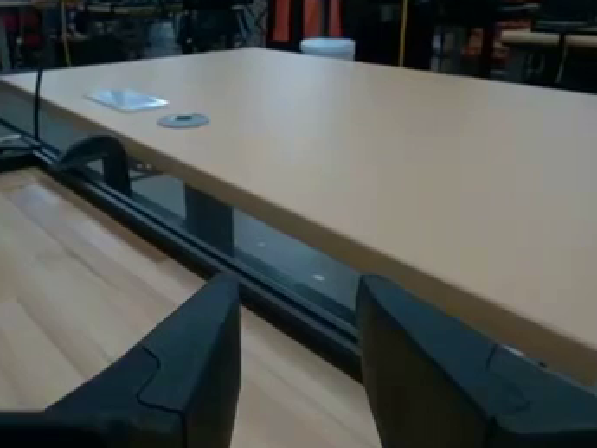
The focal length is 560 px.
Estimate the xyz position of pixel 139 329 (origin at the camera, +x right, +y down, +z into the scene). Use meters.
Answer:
(-0.114, 0.075, 0.391)

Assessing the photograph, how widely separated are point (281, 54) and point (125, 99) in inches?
21.31

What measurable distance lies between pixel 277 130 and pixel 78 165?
254 millimetres

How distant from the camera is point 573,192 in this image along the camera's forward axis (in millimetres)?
523

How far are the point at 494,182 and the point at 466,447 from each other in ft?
1.679

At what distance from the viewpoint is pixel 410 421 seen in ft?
0.271

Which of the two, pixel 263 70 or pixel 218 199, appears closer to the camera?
pixel 218 199

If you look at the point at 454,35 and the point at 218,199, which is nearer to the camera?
the point at 218,199

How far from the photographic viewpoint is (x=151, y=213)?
542 millimetres

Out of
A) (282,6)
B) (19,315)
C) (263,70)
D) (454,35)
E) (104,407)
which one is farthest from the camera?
(282,6)

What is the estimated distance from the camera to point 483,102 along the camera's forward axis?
84.8cm

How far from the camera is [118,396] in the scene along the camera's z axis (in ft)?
0.196

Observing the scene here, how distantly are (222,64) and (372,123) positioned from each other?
57.3 centimetres

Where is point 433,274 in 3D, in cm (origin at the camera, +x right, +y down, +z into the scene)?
(9.0, 3.4, 39.5)

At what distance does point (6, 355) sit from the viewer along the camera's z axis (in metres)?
0.361

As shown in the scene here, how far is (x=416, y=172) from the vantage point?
57.6cm

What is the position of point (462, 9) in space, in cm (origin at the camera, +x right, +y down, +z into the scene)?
(65.9, -87.3, 230.8)

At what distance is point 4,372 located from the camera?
34.4 cm

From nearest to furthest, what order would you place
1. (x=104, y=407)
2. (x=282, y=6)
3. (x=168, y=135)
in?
1. (x=104, y=407)
2. (x=168, y=135)
3. (x=282, y=6)

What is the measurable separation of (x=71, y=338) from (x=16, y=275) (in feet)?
0.388

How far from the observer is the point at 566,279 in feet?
1.258

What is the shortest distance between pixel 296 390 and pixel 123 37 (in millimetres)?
3671

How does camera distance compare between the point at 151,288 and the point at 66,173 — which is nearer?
the point at 151,288
